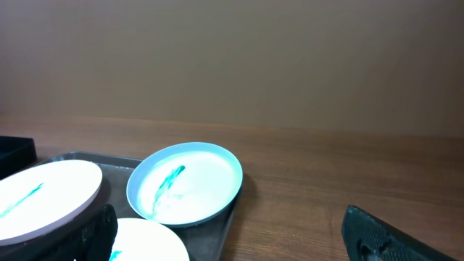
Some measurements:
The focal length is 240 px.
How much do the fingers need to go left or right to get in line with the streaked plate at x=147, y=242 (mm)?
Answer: Left 103 millimetres.
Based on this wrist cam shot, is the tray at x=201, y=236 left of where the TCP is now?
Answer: Yes.
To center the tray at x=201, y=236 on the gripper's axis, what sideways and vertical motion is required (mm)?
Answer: Left 38 millimetres; down 186 millimetres.
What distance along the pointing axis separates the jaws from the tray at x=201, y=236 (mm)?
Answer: About 151 millimetres.
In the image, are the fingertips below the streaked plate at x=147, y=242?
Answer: No.
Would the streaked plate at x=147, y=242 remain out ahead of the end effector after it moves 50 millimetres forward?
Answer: Yes.
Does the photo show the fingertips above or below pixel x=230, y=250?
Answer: Above.
